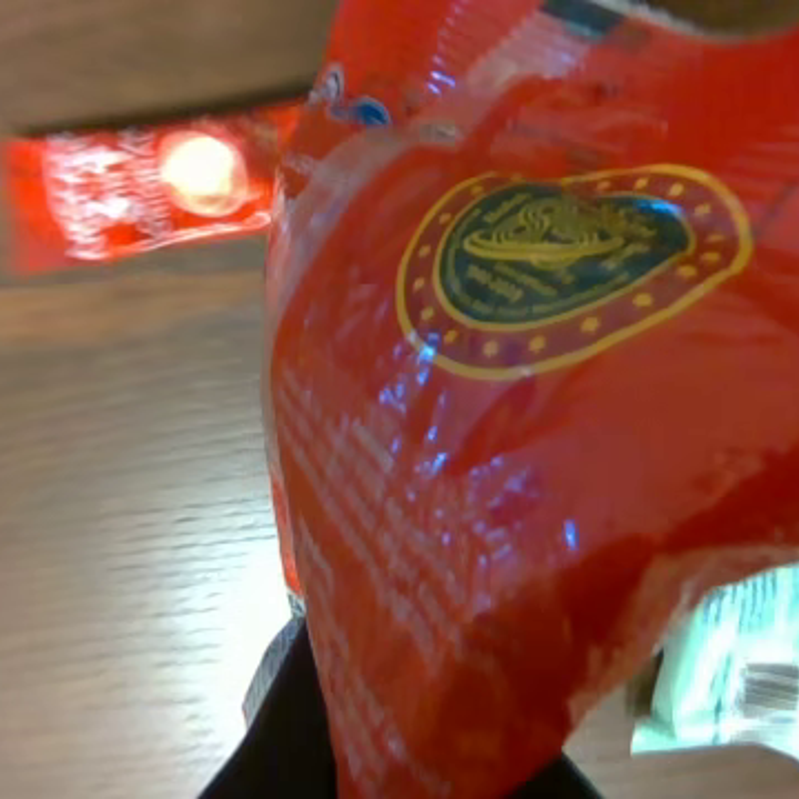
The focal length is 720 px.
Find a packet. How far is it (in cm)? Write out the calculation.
Pixel: (129, 189)
Opposite edges: (148, 125), (164, 246)
Span in the image = √((164 - 148)² + (246 - 125)²) = 122 px
Real span ≈ 2.8 cm
Distance = focal length × real span / span in the image = 720 × 2.8 / 122 = 16.5 cm
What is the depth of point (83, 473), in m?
0.195
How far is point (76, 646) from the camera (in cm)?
20.5
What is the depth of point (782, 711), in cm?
16.6
